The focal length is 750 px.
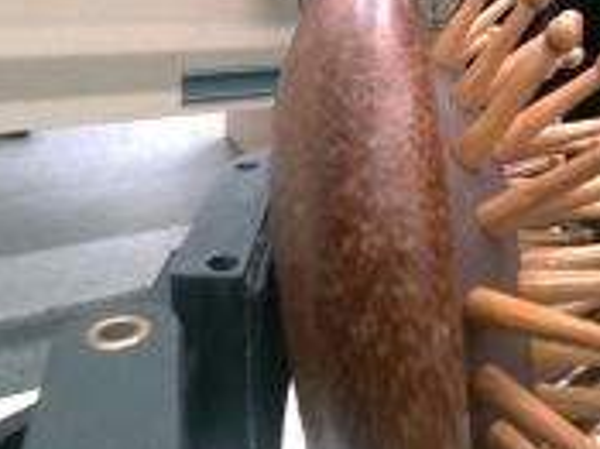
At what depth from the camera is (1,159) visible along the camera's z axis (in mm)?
1856

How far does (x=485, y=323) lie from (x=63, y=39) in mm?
1267

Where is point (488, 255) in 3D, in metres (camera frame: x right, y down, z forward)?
(0.024, 0.004, 0.092)

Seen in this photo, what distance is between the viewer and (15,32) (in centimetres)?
120.4

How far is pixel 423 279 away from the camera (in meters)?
0.069

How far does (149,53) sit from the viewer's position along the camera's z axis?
1.320 meters

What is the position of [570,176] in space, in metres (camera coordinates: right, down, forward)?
(0.033, -0.006, 0.088)

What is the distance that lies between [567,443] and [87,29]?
127.9 cm

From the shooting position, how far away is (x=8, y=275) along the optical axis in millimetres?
1459

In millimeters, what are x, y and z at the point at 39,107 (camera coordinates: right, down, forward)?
(-438, -200, 1292)

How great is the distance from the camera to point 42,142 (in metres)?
1.951

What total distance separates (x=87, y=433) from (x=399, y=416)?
0.088 feet

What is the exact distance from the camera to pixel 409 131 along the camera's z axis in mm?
74

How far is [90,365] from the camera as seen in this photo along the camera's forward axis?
0.074 meters

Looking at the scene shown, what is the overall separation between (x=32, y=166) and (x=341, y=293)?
188.5cm

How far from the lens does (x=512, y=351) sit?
88 millimetres

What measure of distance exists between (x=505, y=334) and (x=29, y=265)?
4.944ft

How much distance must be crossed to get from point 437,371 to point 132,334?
0.031 meters
